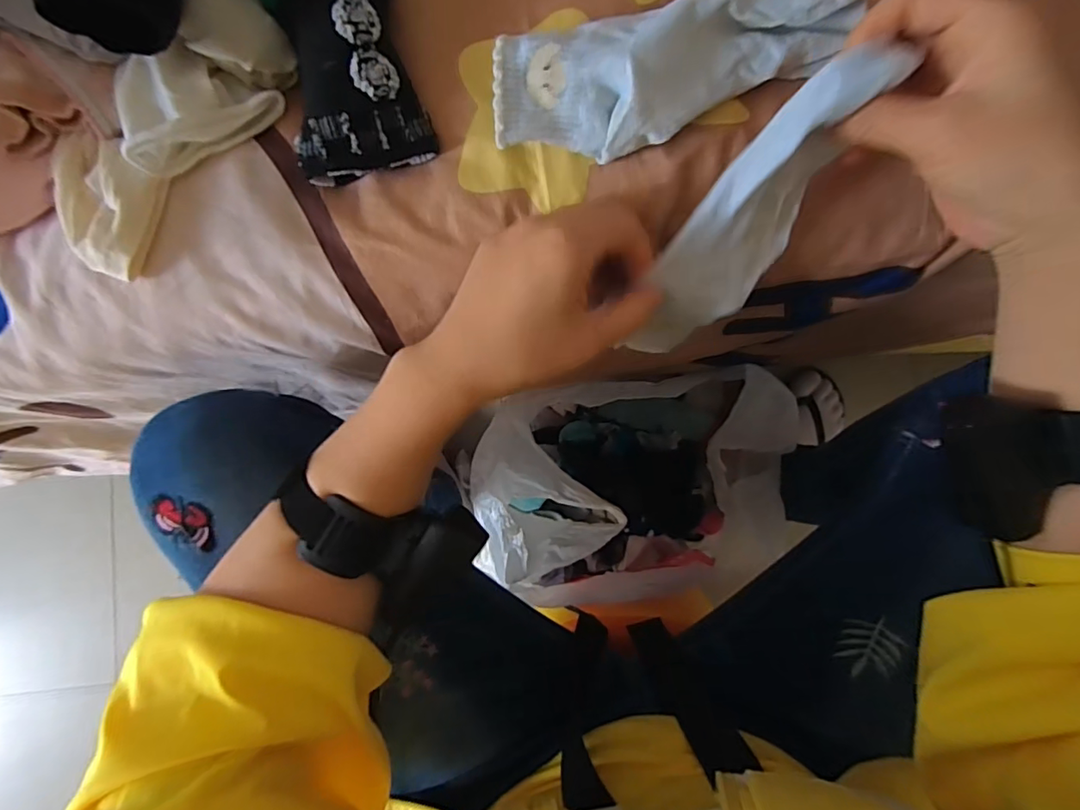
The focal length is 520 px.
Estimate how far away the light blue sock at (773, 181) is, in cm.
27.8
